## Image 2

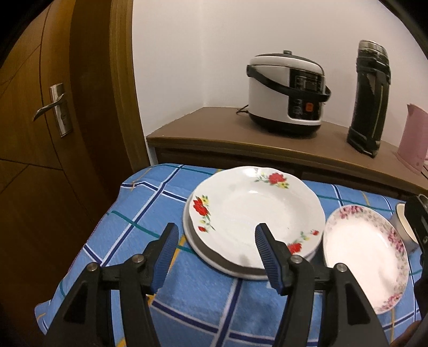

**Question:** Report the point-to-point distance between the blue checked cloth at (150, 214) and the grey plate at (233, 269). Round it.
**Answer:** 6 in

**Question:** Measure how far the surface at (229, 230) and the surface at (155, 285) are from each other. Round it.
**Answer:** 6 in

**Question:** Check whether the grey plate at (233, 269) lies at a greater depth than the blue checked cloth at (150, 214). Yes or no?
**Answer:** No

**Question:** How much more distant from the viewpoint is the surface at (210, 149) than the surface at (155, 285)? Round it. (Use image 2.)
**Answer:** 11 in

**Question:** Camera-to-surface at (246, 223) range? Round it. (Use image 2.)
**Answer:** 8 in

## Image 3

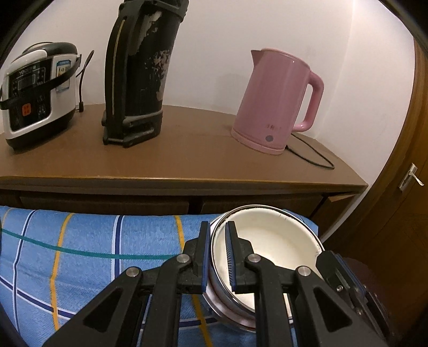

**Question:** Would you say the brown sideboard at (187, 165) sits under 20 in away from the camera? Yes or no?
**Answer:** Yes

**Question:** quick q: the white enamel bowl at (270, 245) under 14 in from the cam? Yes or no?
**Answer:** Yes

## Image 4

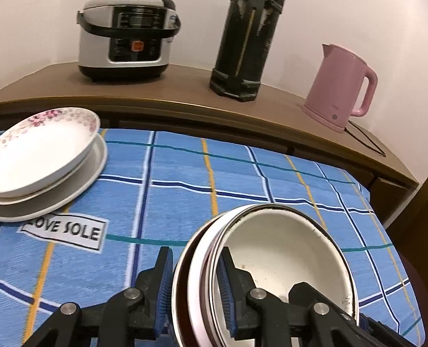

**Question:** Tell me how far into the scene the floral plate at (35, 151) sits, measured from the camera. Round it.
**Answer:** 9 in

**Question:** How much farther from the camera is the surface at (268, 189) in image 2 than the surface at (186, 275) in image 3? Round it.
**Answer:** 7 in

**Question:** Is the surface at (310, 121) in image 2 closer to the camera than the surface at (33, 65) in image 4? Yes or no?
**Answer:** Yes

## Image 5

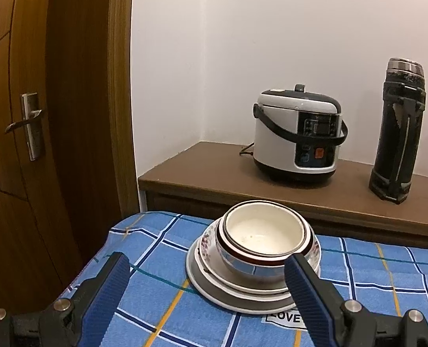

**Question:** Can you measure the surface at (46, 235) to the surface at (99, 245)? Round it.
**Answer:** 6 in

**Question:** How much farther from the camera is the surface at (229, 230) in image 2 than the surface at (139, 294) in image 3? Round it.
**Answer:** 6 in

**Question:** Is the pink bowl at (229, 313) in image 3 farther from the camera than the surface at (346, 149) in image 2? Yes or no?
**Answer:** No

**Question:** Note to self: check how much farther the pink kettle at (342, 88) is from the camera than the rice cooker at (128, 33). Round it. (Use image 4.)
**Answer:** 6 in

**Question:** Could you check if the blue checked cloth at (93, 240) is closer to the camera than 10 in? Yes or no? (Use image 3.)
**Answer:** Yes

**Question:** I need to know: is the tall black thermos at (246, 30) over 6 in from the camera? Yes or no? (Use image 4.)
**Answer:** Yes

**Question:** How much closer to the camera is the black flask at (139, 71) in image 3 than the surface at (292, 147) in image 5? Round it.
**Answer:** 12 in

